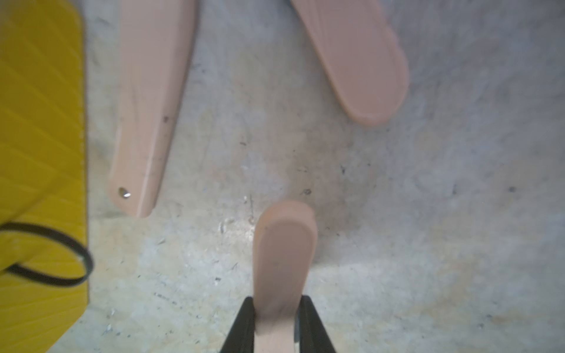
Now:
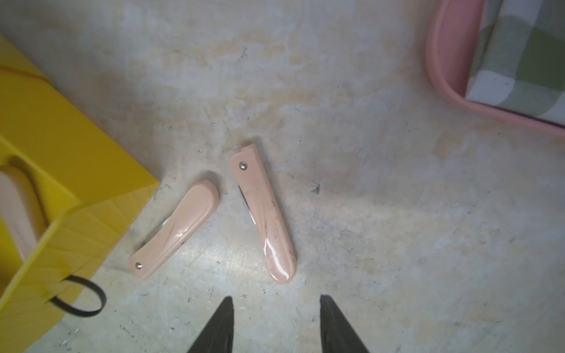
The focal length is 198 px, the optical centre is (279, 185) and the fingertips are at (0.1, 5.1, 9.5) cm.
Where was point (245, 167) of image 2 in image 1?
out of view
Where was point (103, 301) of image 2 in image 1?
[88, 260]
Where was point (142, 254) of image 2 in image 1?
[120, 171]
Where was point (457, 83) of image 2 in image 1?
out of view
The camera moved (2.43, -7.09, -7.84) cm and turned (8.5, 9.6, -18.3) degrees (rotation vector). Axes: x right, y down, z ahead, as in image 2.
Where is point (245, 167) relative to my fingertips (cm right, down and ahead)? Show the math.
Match in image 1: out of view, so can't triangulate
Estimated depth ≈ 14.1 cm
Right of the camera = (x - centre x) · depth / focal length = (245 - 279) · 14.1 / 198 = -2.4 cm
Down from the camera = (y - centre y) · depth / focal length = (167 - 185) · 14.1 / 198 = -1.3 cm
From the fingertips = (right, down, depth) - fingertips = (-2.4, -1.3, 14.1) - (0.1, 5.1, 9.5) = (-2.5, -6.4, 4.6) cm
Would the fingertips close on that exact spot? no
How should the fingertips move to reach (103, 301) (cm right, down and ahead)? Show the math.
Match in image 1: (88, 260)
Lens distortion: small
Without the rotation = (88, 260) rotated by (-8.5, -9.6, 18.3) degrees = (-28, 226)
Shift in x = -28 - 103 = -131 px
Pixels from centre = -28 - 279 = -307 px
Depth = (focal length · move right - pixels from centre · move ahead) / shift = (198 · 2.43 - (-307) · (-7.84)) / (-131) = (481.14 - 2406.88) / (-131) = -1925.74 / (-131) = 14.7 cm
Right of the camera ≈ -13.1 cm
Down from the camera ≈ 8.1 cm
From the fingertips = (right, down, depth) - fingertips = (-13.1, 8.1, 14.7) - (0.1, 5.1, 9.5) = (-13.2, 3.0, 5.2) cm
Would the fingertips close on that exact spot? no
